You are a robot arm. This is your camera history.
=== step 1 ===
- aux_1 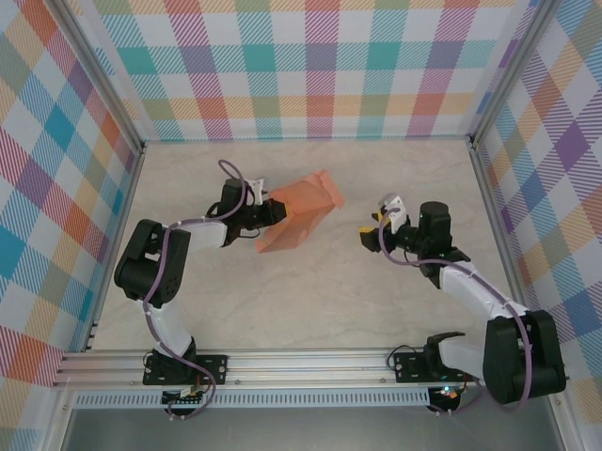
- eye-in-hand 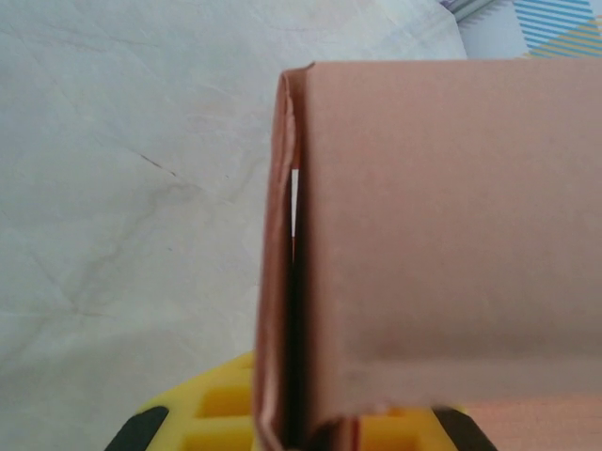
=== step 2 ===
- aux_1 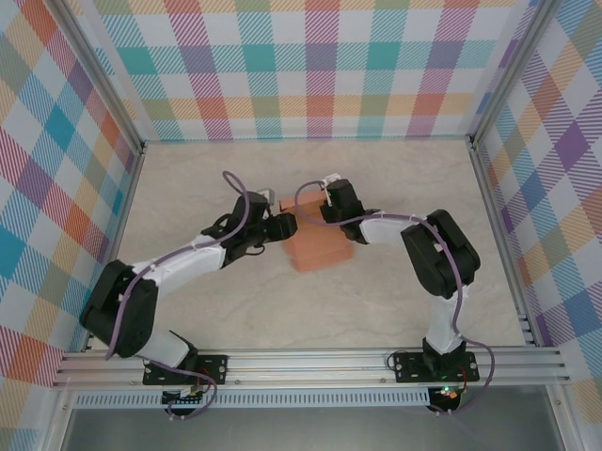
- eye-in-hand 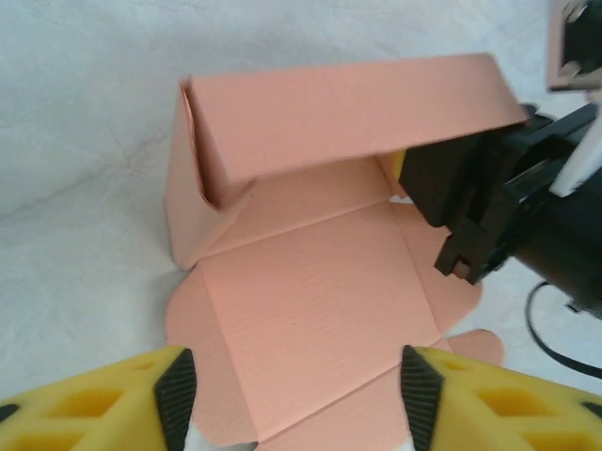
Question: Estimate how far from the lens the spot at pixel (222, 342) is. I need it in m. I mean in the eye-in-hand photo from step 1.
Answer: About 0.16 meters.

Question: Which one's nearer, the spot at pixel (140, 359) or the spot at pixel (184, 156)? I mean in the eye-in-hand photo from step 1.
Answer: That's the spot at pixel (140, 359).

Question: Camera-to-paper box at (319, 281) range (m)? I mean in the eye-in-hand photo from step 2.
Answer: 0.23 meters or so.

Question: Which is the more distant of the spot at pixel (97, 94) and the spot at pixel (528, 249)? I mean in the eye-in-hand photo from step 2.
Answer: The spot at pixel (97, 94) is the farther one.

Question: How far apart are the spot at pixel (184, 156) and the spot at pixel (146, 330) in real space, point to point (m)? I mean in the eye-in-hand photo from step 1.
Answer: Roughly 0.08 meters.

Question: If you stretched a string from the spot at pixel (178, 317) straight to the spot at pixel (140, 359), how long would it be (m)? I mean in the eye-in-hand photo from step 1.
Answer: They're about 0.02 meters apart.

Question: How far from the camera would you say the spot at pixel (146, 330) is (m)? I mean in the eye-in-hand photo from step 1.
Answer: Roughly 0.14 meters from the viewpoint.

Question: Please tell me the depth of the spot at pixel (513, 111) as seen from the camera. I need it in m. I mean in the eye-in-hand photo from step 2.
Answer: That's 0.16 meters.

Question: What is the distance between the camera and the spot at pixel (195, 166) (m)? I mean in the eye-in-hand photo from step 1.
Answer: Depth: 0.18 meters.

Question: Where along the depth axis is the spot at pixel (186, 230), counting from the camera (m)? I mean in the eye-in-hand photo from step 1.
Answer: I'd estimate 0.17 meters.

